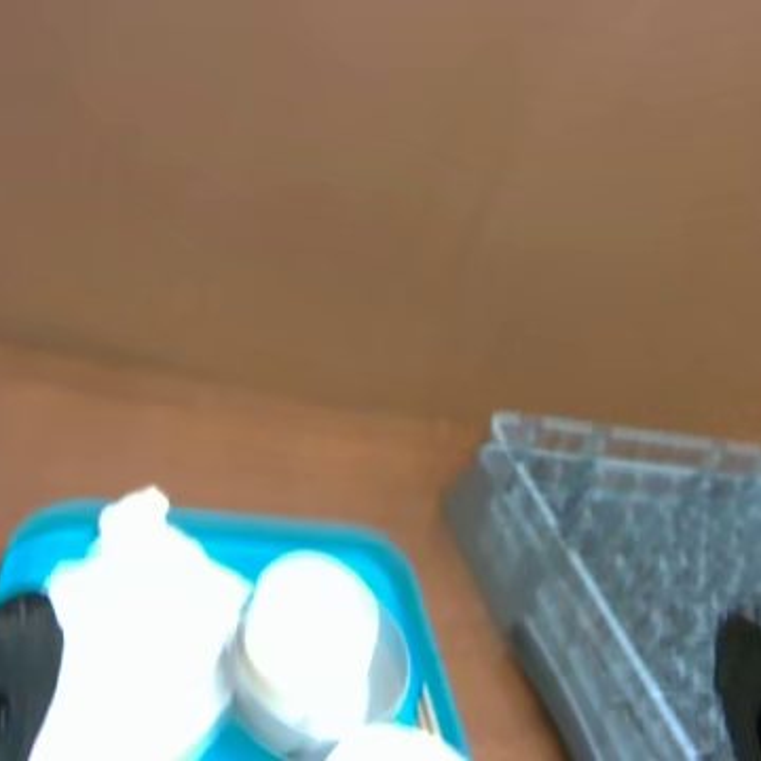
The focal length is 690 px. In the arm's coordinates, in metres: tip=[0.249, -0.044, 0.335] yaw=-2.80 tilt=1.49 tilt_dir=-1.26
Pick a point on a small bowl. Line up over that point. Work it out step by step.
Small bowl: at (292, 730)
Spot straight below the gripper: below the image
Offset right in the image ≈ 0.068 m
Offset up in the image ≈ 0.174 m
Image right, in the arm's axes = (cos(yaw), sin(yaw)) = (cos(-2.80), sin(-2.80)) = (-0.942, -0.335)
Image up, in the arm's axes = (-sin(yaw), cos(yaw)) = (0.335, -0.942)
Move = offset right × image right + offset up × image up = 0.068 × (-0.942, -0.335) + 0.174 × (0.335, -0.942) = (-0.006, -0.187) m
New position = tip + move = (0.249, -0.044) + (-0.006, -0.187) = (0.243, -0.231) m
Length of the move = √((-0.006)² + (-0.187)²) = 0.187 m
Lined up already (within 0.02 m)? 0.187 ≥ 0.02, so no
